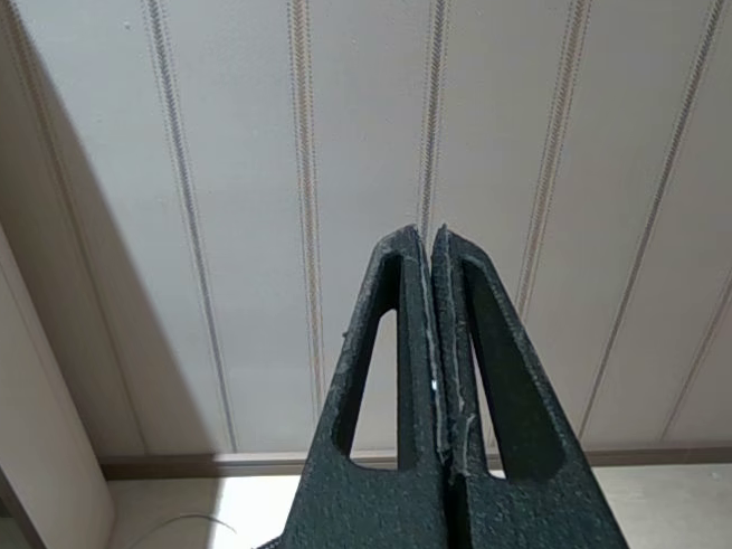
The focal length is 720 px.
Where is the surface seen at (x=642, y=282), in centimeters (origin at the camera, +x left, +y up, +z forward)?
(-22.6, -0.6, 58.5)

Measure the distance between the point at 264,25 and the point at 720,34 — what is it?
0.289 meters

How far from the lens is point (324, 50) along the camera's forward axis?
18.82 inches

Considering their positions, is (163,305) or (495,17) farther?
(163,305)

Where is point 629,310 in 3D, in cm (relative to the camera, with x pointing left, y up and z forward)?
(-22.4, -3.0, 60.7)

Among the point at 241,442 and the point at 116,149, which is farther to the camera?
the point at 241,442

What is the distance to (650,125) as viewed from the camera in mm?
491

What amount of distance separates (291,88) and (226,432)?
16.49 inches

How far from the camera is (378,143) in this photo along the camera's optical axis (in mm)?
522

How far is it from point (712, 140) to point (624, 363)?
235 millimetres

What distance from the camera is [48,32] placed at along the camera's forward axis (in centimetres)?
48.2

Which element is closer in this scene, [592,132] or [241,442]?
[592,132]

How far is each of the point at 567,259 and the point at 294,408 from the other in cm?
32.2

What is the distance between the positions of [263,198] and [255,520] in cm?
37.3

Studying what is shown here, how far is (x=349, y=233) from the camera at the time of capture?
578 mm

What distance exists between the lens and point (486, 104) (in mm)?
492

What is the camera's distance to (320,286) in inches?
24.45

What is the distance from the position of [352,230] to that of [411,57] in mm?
154

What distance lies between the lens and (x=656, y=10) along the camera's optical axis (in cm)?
44.0

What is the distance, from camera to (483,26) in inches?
17.98

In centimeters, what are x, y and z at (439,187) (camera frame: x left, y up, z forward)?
(-5.6, 6.6, 54.1)
